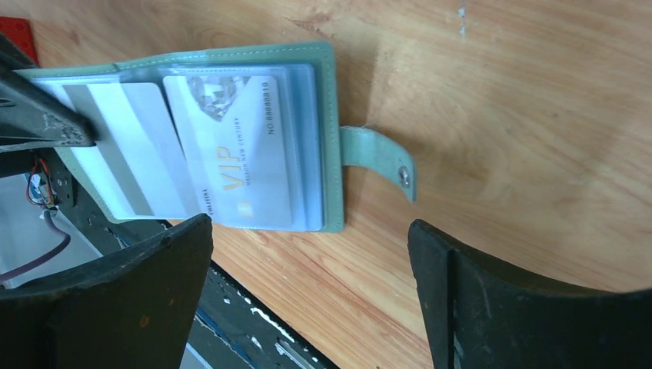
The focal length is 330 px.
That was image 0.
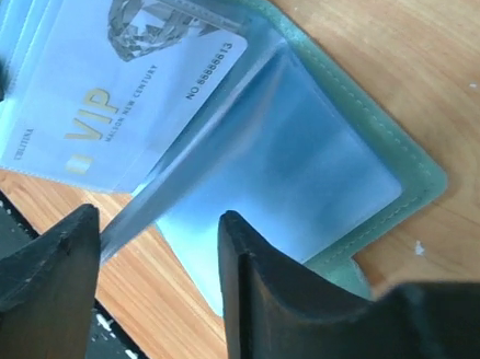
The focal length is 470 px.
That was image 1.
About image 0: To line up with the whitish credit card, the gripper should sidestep left.
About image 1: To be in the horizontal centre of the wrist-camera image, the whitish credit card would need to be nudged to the right.
